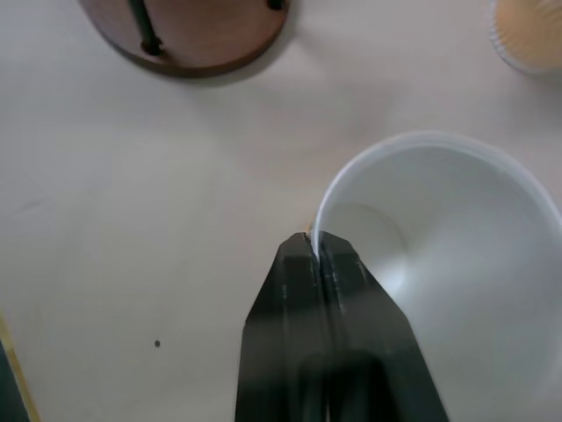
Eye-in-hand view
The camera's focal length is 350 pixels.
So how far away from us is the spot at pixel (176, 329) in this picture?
Roughly 15.6 centimetres.
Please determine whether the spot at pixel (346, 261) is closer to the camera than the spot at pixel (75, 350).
yes
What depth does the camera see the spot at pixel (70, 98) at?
It's roughly 16.1 centimetres from the lens.
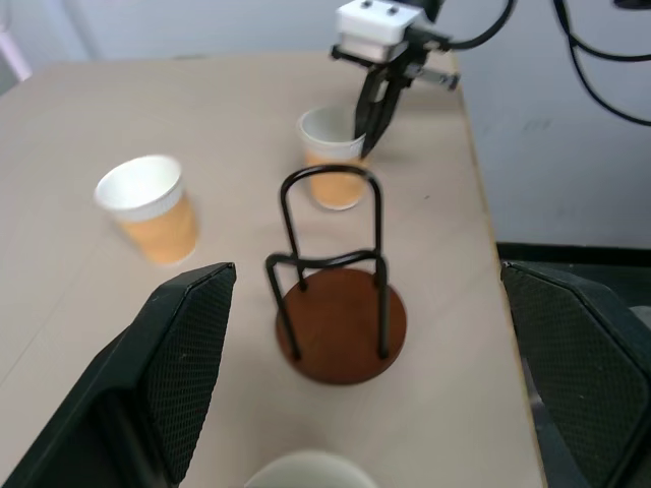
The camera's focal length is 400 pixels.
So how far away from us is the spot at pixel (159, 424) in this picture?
Roughly 6.3 centimetres.
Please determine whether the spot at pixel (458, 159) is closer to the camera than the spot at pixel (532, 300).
no
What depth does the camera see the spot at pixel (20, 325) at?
It's roughly 35.1 centimetres from the lens.
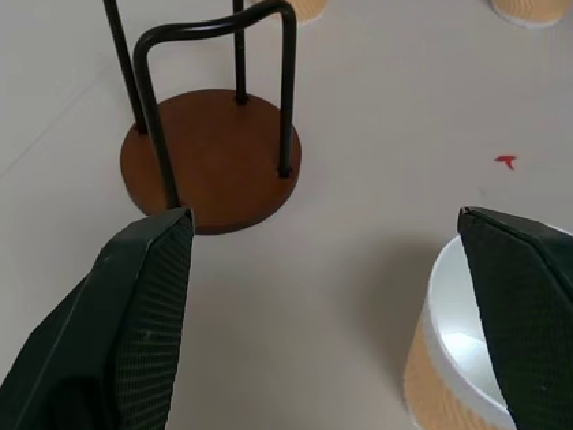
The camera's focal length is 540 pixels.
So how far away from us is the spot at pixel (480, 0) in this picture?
Roughly 41.1 centimetres.
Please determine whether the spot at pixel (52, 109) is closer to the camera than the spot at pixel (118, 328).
no
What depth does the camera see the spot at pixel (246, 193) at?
It's roughly 29.4 centimetres from the lens.
